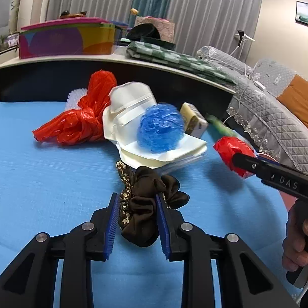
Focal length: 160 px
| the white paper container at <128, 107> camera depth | 0.185 m |
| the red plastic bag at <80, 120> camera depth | 0.182 m |
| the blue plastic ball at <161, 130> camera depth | 0.172 m |
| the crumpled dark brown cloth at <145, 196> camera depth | 0.123 m |
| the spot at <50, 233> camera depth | 0.112 m |
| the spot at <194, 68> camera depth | 0.292 m |
